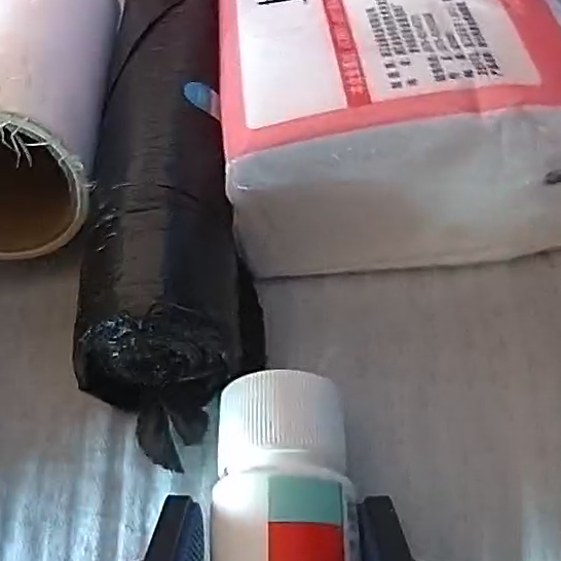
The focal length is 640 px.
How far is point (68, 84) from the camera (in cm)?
13.8
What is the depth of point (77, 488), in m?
0.132
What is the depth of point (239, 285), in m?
0.135
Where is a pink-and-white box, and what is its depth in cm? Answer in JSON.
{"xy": [418, 105], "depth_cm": 11.0}
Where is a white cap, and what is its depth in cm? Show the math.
Position in the image: (275, 416)
Endpoints: (218, 423), (342, 421)
Apparent span = √((342 − 218)² + (423 − 421)²) = 124 px
Actual span ≈ 2.3 cm
Distance = focal length × actual span ÷ apparent span = 640 × 2.3 ÷ 124 = 11.9 cm
